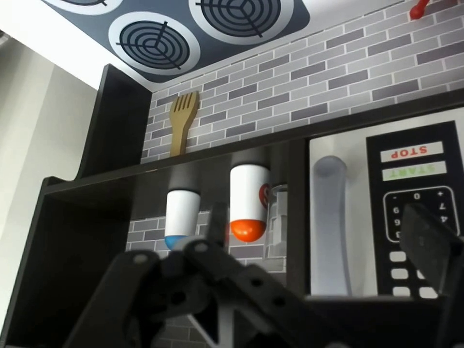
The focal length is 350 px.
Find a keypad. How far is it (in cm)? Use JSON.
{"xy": [419, 169], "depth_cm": 19.7}
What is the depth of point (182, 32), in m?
0.441
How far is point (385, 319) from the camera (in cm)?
8.9
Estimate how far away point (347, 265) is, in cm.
18.4
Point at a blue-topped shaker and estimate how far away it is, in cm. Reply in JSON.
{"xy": [182, 210], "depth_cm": 35.0}
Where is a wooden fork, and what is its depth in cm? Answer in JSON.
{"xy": [182, 121], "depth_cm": 49.3}
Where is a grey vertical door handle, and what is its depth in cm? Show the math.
Position in the image: (330, 217)
Opposite edges: (310, 226), (345, 225)
Apparent span = √((345 - 310)² + (226 - 225)²) = 35 px
True span ≈ 2.0 cm
Depth = focal length × true span / apparent span = 350 × 2.0 / 35 = 20.0 cm
